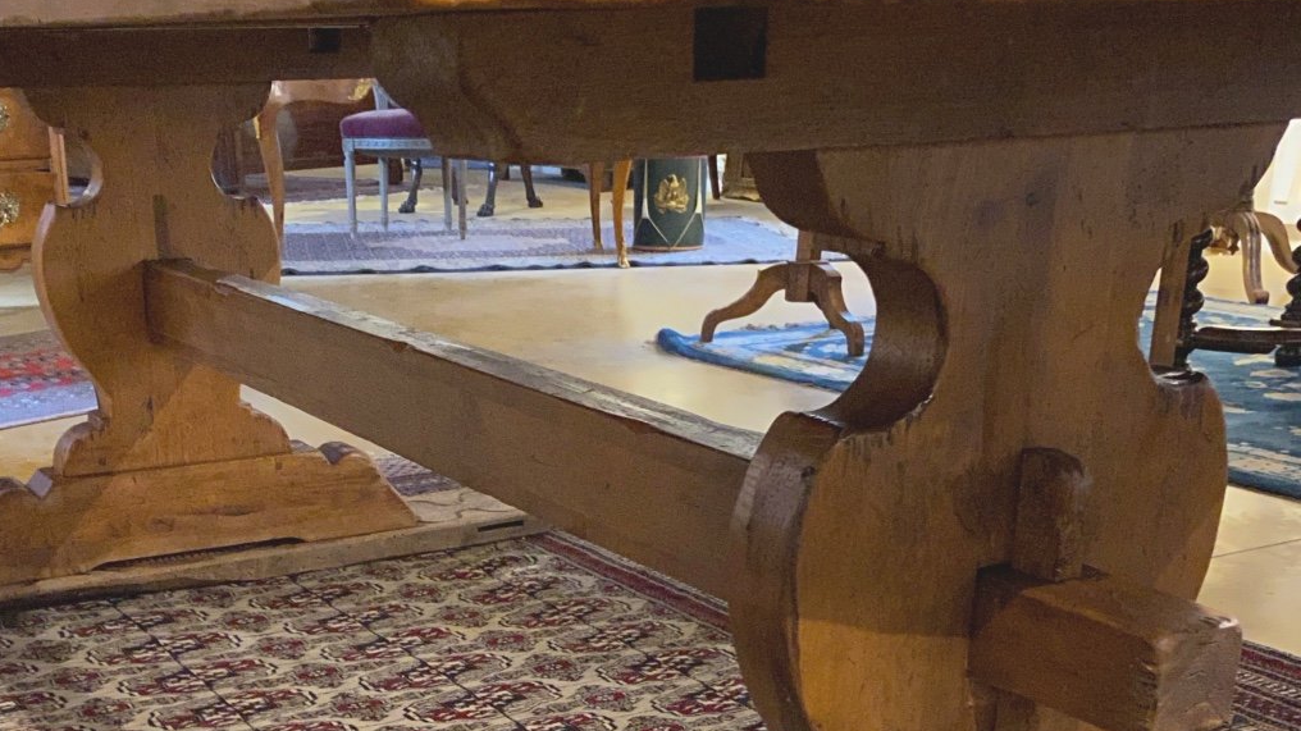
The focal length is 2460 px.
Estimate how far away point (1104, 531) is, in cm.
230.2
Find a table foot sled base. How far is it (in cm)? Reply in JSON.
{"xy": [164, 515], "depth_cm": 367.8}
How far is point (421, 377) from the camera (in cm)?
283.0
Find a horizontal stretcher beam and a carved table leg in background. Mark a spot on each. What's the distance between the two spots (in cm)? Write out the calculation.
Horizontal stretcher beam: at (478, 417), depth ≈ 272.4 cm
Carved table leg in background: at (142, 391), depth ≈ 363.8 cm
Difference across the image ≈ 52.4 cm
Depth difference = 363.8 − 272.4 = 91.4 cm
Distance = √(difference across the image² + depth difference²) = √(52.4² + 91.4²) = 105.4 cm
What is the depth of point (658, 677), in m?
3.251
